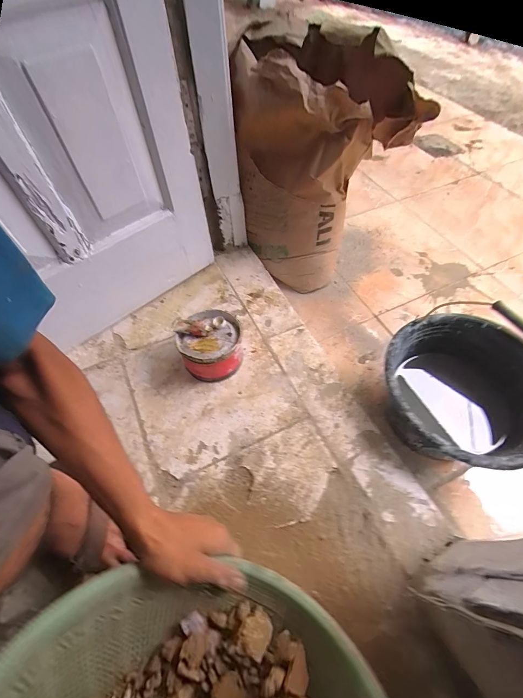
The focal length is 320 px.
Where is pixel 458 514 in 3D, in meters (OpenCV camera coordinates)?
(0.380, 0.320, 0.619)

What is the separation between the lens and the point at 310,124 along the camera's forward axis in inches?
25.26

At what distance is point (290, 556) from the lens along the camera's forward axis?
50.7 cm

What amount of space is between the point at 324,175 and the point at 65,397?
25.97 inches

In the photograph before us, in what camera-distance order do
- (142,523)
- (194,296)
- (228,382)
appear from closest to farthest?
1. (142,523)
2. (228,382)
3. (194,296)

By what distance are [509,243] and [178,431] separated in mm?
1123

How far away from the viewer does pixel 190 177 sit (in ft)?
2.150

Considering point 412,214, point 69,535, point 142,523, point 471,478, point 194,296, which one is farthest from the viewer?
point 471,478

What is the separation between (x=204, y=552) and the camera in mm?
360

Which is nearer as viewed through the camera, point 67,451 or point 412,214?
point 67,451

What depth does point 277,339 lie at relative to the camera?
2.367ft

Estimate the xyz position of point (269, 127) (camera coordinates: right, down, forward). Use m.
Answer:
(0.016, -0.473, 0.679)

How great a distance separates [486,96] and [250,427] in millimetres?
1890

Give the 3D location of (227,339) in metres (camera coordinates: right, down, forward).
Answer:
(-0.067, -0.019, 0.623)

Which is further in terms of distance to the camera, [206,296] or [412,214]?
[412,214]

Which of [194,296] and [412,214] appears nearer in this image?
[194,296]

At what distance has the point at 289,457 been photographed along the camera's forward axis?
1.907ft

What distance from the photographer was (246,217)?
83.4cm

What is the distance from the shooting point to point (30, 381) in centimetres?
36.3

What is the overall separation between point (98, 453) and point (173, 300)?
1.587ft

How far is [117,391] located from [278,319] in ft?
1.263

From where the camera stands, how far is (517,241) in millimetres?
1004

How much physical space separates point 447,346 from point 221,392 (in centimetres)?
48.8
